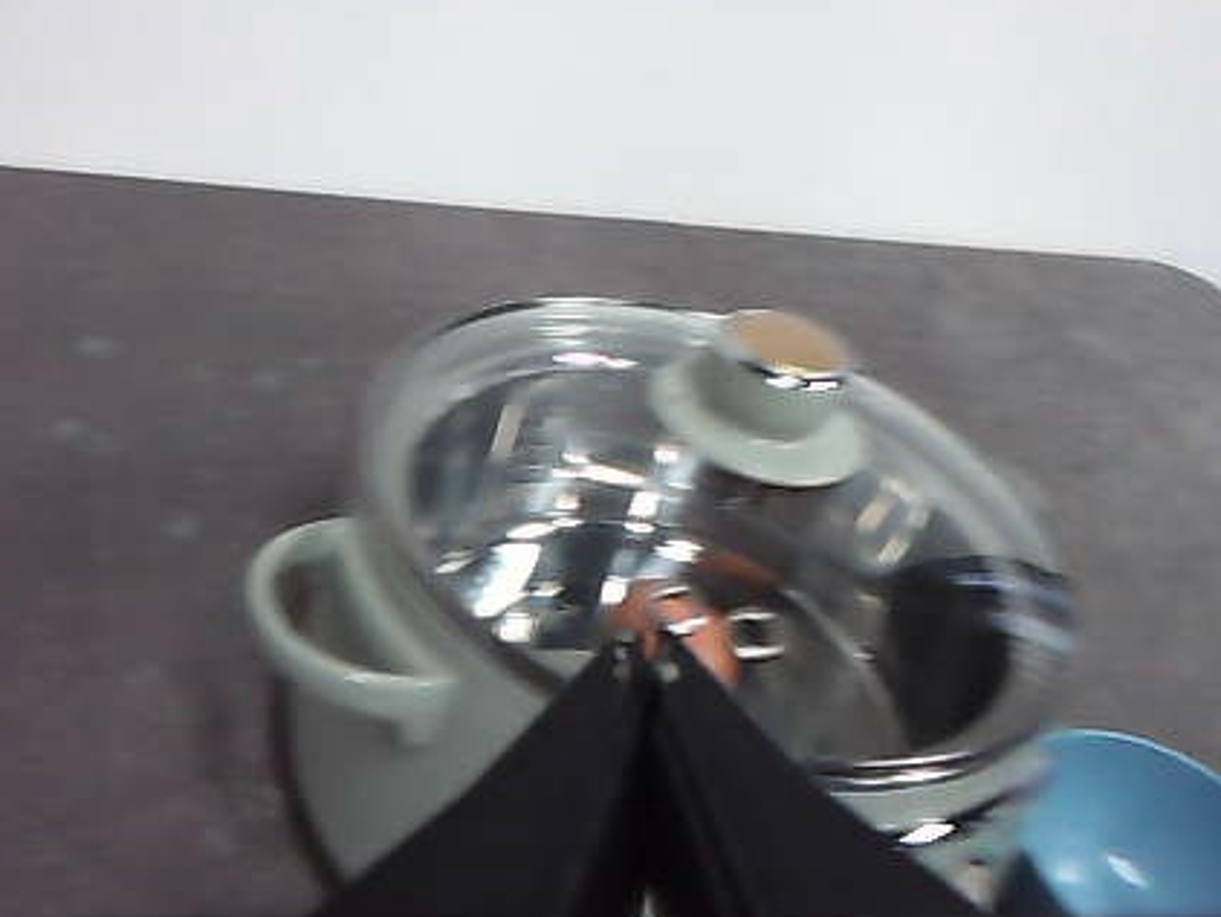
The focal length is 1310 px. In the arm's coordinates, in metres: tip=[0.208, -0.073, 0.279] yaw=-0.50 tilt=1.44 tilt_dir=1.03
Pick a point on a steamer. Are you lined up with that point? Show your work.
Steamer: pixel (377, 756)
Spot straight below the gripper: below the image
Gap right in the image ≈ -0.026 m
Gap up in the image ≈ 0.170 m
Image right, in the arm's axes = (cos(yaw), sin(yaw)) = (cos(-0.50), sin(-0.50)) = (0.878, -0.479)
Image up, in the arm's axes = (-sin(yaw), cos(yaw)) = (0.479, 0.878)
Move = gap right * image right + gap up * image up = -0.026 * (0.878, -0.479) + 0.170 * (0.479, 0.878) = (0.059, 0.162) m
Target = tip + move = (0.208, -0.073) + (0.059, 0.162) = (0.267, 0.089) m
Distance to move = sqrt(0.059^2 + 0.162^2) = 0.172 m
Lined up (within 0.02 m)? 0.172 >= 0.02, so no
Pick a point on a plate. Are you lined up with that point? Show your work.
Plate: pixel (1158, 849)
Spot straight below the gripper: below the image
Gap right in the image ≈ 0.266 m
Gap up in the image ≈ 0.254 m
Image right, in the arm's axes = (cos(yaw), sin(yaw)) = (cos(-0.50), sin(-0.50)) = (0.878, -0.479)
Image up, in the arm's axes = (-sin(yaw), cos(yaw)) = (0.479, 0.878)
Move = gap right * image right + gap up * image up = 0.266 * (0.878, -0.479) + 0.254 * (0.479, 0.878) = (0.355, 0.096) m
Target = tip + move = (0.208, -0.073) + (0.355, 0.096) = (0.563, 0.023) m
Distance to move = sqrt(0.355^2 + 0.096^2) = 0.368 m
Lined up (within 0.02 m)? 0.368 >= 0.02, so no
